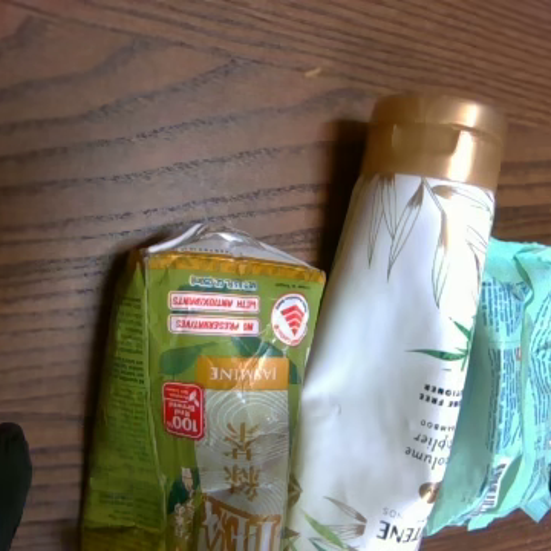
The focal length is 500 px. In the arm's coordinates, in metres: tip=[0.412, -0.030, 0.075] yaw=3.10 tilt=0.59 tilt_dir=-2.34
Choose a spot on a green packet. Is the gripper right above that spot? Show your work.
Green packet: at (216, 296)
Going straight down, the gripper lands at: (218, 401)
Offset right in the image ~ 0.000 m
Offset up in the image ~ 0.027 m
Image right, in the arm's axes = (cos(yaw), sin(yaw)) = (cos(3.10), sin(3.10)) = (-0.999, 0.042)
Image up, in the arm's axes = (-sin(yaw), cos(yaw)) = (-0.042, -0.999)
Move = offset right * image right + offset up * image up = 0.000 * (-0.999, 0.042) + 0.027 * (-0.042, -0.999) = (-0.001, -0.027) m
Goal = tip + move = (0.412, -0.030) + (-0.001, -0.027) = (0.411, -0.057) m
Distance to move = sqrt((-0.001)**2 + (-0.027)**2) = 0.027 m
Lined up (within 0.02 m)? 0.027 >= 0.02, so no
